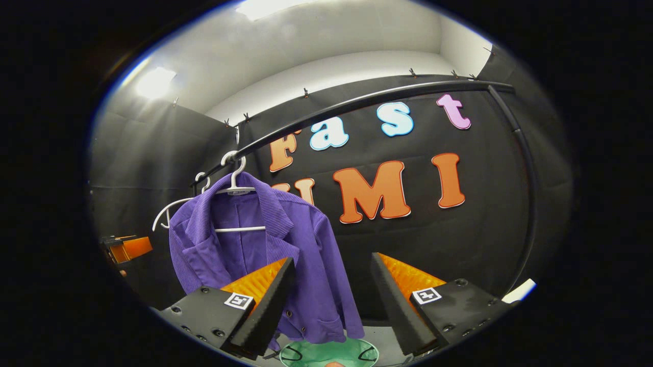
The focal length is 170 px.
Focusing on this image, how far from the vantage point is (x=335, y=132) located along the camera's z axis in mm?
951

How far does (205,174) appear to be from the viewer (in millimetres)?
449

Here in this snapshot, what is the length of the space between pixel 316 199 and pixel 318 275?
25.82 inches

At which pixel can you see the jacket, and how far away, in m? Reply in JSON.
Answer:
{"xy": [306, 255], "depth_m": 0.328}

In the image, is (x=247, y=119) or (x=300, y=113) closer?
(x=300, y=113)

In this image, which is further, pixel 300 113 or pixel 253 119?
pixel 253 119

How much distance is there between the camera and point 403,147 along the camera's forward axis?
79.3 cm

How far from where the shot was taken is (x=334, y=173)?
929mm

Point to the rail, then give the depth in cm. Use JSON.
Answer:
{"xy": [357, 106], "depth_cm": 20.3}

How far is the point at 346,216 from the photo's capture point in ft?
2.89

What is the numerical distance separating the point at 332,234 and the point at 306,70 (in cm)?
199.9

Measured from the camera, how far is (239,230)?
1.072 ft

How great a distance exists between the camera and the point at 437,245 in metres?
0.67

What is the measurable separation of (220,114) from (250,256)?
2661 mm

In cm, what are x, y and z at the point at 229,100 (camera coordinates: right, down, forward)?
(-159.7, -160.9, 192.5)

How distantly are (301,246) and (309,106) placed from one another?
3.565 ft

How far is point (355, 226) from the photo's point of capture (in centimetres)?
85.7

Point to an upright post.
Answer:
[532, 204]

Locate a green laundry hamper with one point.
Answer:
(329, 352)

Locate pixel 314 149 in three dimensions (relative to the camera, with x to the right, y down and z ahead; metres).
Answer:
(-0.084, -0.270, 0.994)
